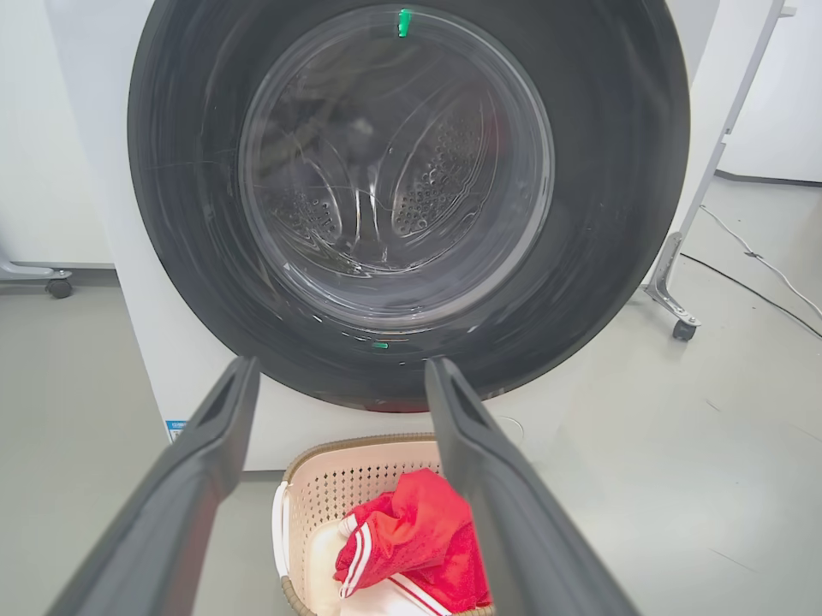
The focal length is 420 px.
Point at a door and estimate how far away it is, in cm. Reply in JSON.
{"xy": [187, 171], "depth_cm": 37.9}
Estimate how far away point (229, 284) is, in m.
0.434
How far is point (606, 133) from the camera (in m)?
0.333
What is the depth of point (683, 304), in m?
1.190
